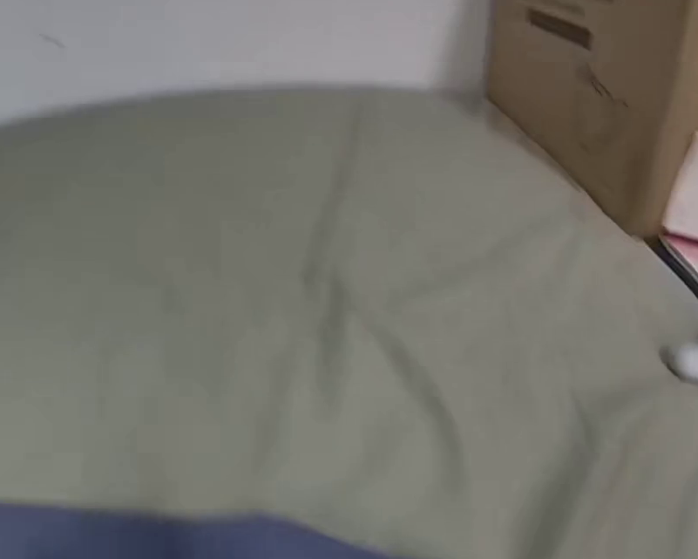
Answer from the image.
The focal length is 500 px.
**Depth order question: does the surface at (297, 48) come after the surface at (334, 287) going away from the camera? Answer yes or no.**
Yes

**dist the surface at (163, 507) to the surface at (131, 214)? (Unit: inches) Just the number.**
15.0

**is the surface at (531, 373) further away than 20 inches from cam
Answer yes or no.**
No

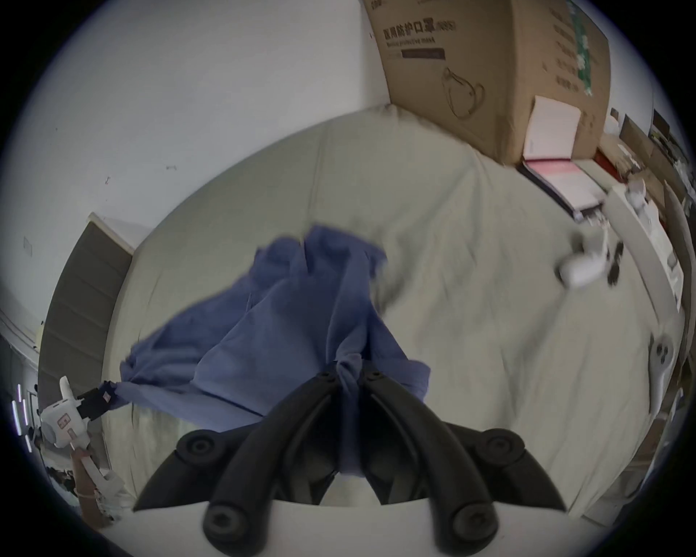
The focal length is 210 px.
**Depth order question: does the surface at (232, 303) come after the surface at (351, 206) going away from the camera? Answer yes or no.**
No

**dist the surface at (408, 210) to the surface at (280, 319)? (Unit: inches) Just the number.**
8.6

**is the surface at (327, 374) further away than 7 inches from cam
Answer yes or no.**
No

